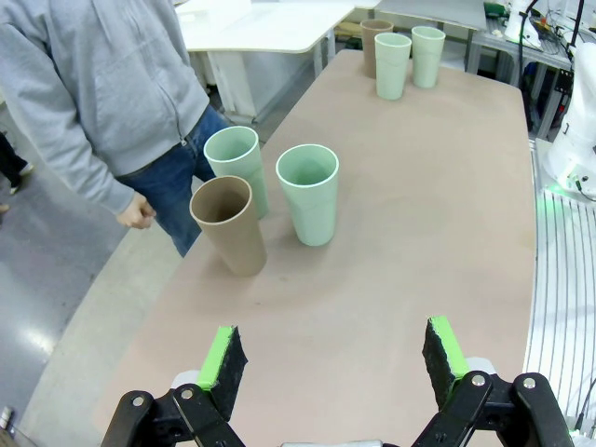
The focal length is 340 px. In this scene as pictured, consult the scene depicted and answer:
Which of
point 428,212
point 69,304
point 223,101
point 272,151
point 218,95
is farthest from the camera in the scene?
point 218,95

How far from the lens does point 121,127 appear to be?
2.058 ft

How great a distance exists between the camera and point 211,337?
19.48 inches

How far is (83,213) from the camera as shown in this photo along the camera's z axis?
6.711ft

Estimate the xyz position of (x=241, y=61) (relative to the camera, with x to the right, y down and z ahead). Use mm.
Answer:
(-381, -1097, 2004)

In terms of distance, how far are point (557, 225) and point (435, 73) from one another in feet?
1.728

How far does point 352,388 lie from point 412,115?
0.643m

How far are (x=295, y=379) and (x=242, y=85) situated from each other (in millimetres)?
2140

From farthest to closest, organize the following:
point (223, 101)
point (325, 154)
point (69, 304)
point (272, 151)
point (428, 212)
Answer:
point (223, 101), point (69, 304), point (272, 151), point (428, 212), point (325, 154)

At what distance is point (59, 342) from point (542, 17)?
3.792 meters

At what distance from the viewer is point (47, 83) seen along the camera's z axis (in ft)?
1.506

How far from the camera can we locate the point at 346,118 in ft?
2.562

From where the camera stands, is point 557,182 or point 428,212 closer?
point 428,212

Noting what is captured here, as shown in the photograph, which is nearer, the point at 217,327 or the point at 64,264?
the point at 217,327

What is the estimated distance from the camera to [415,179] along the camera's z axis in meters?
0.643

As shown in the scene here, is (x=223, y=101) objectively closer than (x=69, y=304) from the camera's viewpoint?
No

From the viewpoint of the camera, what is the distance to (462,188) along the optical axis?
2.022 ft

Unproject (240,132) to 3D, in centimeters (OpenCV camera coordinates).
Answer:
(-9.7, -15.9, 53.4)

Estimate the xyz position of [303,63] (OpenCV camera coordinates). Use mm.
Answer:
(29, -1440, 2697)

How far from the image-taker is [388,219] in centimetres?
59.3

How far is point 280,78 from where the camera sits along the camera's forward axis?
97.14 inches

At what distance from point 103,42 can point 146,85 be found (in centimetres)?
14.2

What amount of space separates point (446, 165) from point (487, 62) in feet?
7.693
